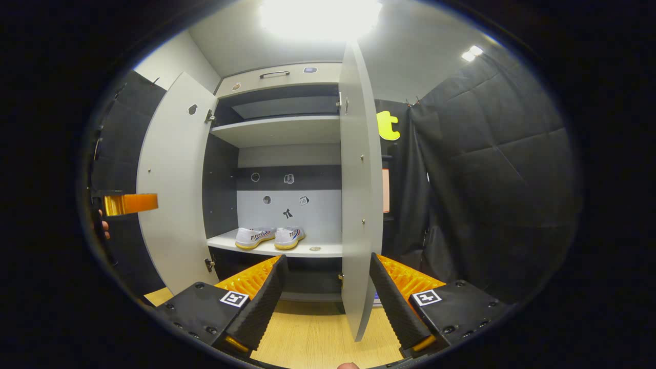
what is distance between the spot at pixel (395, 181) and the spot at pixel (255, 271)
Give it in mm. 1045 mm
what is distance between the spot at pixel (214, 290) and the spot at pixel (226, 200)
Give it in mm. 627 mm
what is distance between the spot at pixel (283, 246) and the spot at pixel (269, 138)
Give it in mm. 454 mm
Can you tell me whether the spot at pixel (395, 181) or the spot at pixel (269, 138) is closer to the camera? the spot at pixel (269, 138)
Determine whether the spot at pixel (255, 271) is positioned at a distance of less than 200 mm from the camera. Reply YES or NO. YES
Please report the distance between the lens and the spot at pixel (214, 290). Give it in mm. 60 mm
